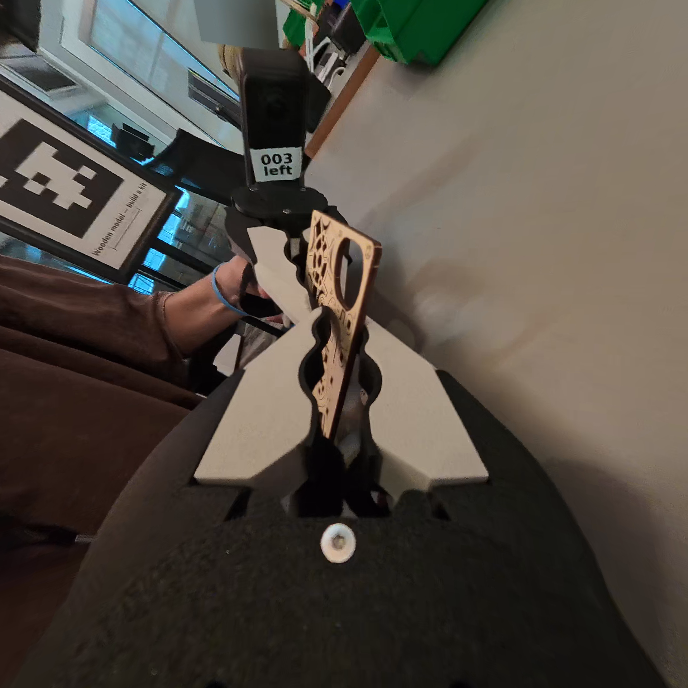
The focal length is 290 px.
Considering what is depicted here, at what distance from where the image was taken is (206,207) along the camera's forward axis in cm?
424.0

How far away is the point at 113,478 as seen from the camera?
0.253 metres

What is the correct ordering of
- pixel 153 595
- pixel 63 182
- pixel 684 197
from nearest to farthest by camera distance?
pixel 153 595 < pixel 684 197 < pixel 63 182

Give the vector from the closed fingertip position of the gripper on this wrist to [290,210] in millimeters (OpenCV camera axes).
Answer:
(-40, -87, 68)

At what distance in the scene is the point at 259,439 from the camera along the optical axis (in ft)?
0.237

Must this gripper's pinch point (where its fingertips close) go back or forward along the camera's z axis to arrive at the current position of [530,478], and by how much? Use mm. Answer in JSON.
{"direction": "back", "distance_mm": 89}

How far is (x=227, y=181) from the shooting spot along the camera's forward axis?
1221 mm

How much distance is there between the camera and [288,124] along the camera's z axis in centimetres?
20.2

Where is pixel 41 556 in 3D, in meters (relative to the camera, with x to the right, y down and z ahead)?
(-0.218, 0.153, 0.208)

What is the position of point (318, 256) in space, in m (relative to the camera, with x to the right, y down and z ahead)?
(-0.014, -0.049, 0.160)

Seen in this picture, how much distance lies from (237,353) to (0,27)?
165.86 inches

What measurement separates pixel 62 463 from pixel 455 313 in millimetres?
327

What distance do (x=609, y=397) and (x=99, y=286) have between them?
48.0 centimetres

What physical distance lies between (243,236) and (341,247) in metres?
0.097

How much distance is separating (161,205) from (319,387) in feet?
2.101

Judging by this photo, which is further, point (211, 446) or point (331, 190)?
point (331, 190)

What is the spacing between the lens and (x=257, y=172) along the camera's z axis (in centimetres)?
23.2

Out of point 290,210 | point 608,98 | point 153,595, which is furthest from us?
point 290,210

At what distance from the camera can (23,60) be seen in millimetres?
3072

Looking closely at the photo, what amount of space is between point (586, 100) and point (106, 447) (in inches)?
16.52

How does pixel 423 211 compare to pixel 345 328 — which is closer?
pixel 345 328

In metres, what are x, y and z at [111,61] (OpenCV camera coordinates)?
(-2.968, -3.619, 3.692)

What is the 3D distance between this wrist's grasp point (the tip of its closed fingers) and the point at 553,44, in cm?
22.2

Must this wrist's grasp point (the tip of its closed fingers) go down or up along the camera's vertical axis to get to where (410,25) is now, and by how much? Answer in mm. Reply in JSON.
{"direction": "up", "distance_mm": 294}

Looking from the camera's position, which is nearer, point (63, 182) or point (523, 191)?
point (523, 191)

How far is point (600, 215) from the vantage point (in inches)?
4.71

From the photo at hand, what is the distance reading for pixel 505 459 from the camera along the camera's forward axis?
0.220ft
